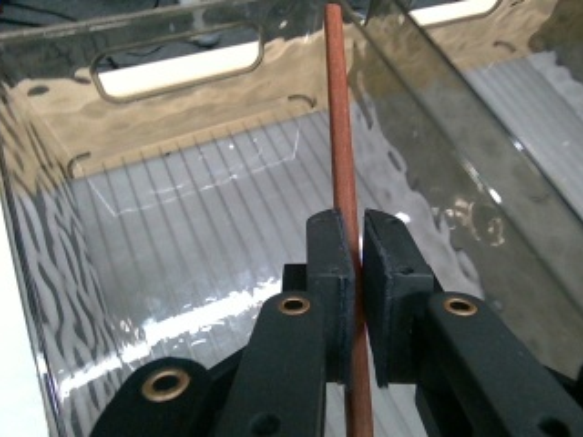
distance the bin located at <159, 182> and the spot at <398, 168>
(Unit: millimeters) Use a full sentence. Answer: Taking depth into account, the bin located at <159, 182> and the spot at <398, 168> are 129mm apart.
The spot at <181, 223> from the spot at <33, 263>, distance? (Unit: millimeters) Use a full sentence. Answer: Measured point to point, the spot at <181, 223> and the spot at <33, 263> are 86mm apart.
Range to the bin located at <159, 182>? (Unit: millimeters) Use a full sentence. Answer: Relative to the camera, the bin located at <159, 182> sits at a depth of 222mm.
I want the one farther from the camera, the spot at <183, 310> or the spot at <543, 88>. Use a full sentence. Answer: Of the spot at <183, 310> and the spot at <543, 88>, the more remote from the camera is the spot at <543, 88>.
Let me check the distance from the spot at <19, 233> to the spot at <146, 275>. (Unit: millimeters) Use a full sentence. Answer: The direct distance between the spot at <19, 233> and the spot at <146, 275> works out to 74mm.
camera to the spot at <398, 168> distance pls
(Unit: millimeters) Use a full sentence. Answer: As far as I can tell, the spot at <398, 168> is 195mm from the camera.
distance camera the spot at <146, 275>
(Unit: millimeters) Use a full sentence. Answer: The distance between the lens and the spot at <146, 275> is 198mm.
